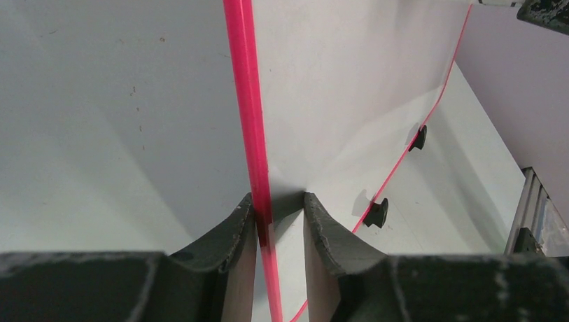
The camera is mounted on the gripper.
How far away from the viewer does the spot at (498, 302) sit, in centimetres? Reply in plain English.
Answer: The z-distance from the camera to the spot at (498, 302) is 3.1cm.
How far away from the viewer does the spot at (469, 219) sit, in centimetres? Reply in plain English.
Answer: The z-distance from the camera to the spot at (469, 219) is 44.3cm.
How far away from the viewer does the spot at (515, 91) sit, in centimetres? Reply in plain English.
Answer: The z-distance from the camera to the spot at (515, 91) is 62.3cm.
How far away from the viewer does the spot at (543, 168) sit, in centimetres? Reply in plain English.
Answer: The z-distance from the camera to the spot at (543, 168) is 65.2cm.
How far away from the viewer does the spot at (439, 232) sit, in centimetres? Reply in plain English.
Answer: The z-distance from the camera to the spot at (439, 232) is 38.9cm.
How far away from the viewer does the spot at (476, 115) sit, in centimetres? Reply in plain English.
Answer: The z-distance from the camera to the spot at (476, 115) is 59.6cm.
